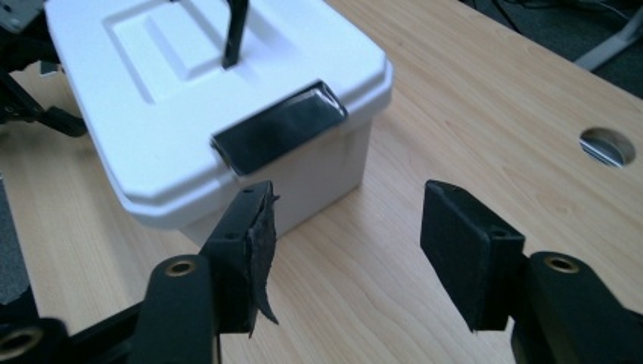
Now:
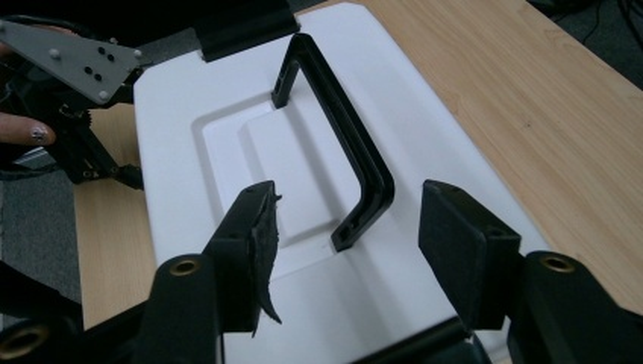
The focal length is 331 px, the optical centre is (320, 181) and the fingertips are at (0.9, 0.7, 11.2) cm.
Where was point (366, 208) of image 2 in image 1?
[234, 20]
